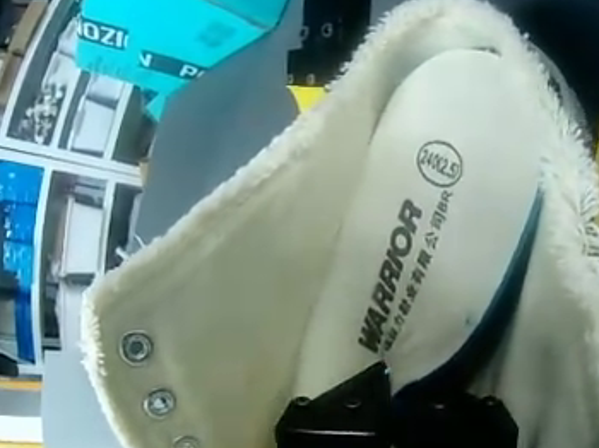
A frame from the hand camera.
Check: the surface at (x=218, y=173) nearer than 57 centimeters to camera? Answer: yes
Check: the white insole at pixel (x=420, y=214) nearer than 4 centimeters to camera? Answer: no
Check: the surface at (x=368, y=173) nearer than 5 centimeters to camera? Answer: no
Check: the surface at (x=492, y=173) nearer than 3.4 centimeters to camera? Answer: no
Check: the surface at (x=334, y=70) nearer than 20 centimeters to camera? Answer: yes
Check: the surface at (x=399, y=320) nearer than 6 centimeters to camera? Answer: no
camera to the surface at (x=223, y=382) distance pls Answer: approximately 10.4 centimeters
